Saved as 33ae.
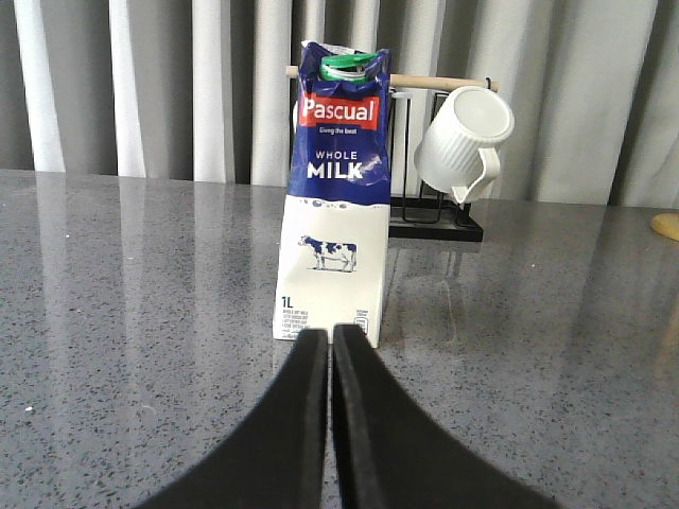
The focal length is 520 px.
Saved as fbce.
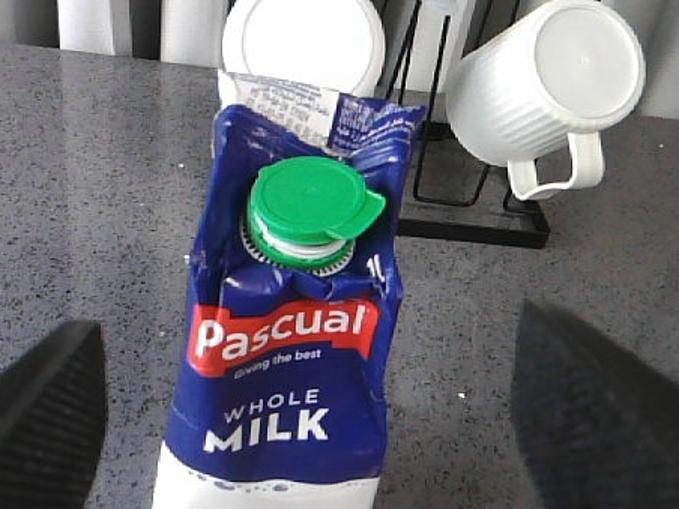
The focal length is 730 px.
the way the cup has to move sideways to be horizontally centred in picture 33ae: left.
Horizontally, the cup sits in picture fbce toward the right.
